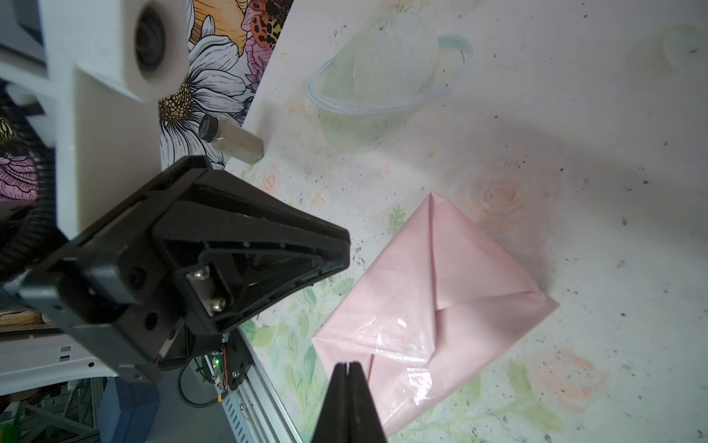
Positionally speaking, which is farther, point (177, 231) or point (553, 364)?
point (553, 364)

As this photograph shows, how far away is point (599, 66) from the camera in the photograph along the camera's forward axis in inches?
8.52

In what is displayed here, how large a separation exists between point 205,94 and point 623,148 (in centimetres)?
67.2

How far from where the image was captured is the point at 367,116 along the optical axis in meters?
0.358

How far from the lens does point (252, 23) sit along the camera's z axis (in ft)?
1.767

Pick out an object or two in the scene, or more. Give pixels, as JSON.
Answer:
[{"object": "clear tape", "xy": [402, 340]}]

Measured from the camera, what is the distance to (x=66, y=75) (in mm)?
69

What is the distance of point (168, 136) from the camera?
53.5 centimetres

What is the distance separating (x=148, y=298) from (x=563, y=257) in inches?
11.26

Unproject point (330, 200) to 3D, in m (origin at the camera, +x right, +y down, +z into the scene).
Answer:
(-0.025, -0.048, 0.375)

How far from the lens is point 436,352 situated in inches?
5.26

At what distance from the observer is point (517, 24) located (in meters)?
0.259

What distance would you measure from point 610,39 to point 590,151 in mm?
93

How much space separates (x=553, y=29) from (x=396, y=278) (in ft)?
0.934

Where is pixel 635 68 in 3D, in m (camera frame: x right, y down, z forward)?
(0.235, -0.127, 0.203)

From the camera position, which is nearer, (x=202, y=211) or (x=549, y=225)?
(x=202, y=211)

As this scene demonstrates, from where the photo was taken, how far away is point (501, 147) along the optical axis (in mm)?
251
